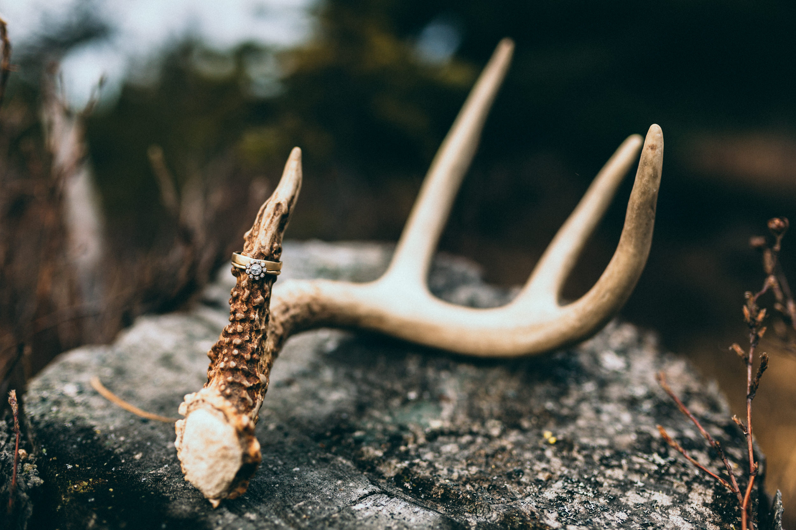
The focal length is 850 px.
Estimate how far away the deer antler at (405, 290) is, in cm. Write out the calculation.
Edges: (178, 409), (662, 152)
Physical size ≈ 25.8 cm
Size in the image = √((662 - 178)² + (409 - 152)²) = 548 px
Depth = focal length · physical size / size in the image = 850 · 25.8 / 548 = 40.0 cm
